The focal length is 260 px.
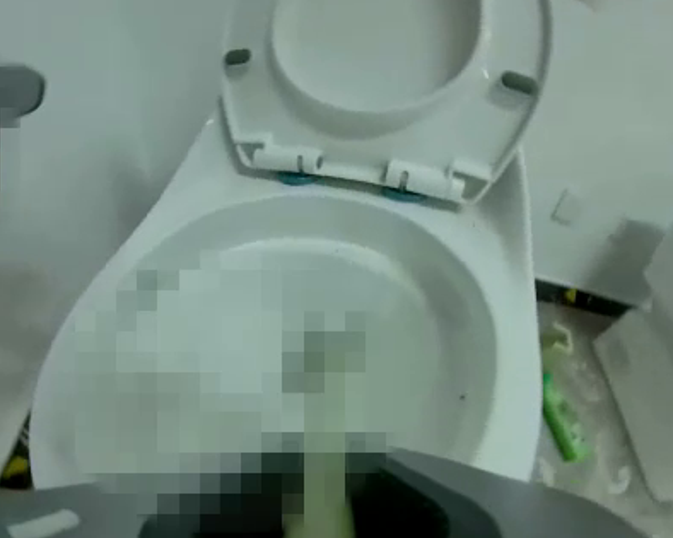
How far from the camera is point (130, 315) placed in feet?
0.658

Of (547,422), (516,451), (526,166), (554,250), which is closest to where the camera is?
(516,451)

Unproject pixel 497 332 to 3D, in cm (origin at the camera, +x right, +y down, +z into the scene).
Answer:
(11.4, 4.1, 16.2)

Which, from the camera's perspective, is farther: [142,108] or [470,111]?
[142,108]

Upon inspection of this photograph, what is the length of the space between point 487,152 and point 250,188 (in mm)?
277

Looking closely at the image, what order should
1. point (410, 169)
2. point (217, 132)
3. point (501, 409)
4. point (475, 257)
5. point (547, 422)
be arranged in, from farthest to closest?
point (547, 422) → point (217, 132) → point (410, 169) → point (475, 257) → point (501, 409)

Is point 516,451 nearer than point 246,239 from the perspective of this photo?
Yes

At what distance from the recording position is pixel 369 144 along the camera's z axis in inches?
11.31

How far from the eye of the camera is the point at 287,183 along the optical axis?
328 mm

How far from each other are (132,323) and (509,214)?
394mm

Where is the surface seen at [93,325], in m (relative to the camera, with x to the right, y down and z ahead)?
(-0.194, 0.037, 0.154)

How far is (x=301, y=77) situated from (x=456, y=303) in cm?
29.5

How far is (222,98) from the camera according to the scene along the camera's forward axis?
11.88 inches

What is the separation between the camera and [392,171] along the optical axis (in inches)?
11.10

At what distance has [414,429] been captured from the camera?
18.6 cm

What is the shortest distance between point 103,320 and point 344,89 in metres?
0.327

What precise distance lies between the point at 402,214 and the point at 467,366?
6.71 inches

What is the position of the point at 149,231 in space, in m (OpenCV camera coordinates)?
(-0.192, -0.045, 0.233)

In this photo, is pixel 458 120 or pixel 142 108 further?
pixel 142 108

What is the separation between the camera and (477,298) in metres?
0.201

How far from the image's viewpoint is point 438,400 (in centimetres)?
19.9

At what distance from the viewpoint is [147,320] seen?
223 millimetres

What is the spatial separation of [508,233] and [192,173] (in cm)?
36.7
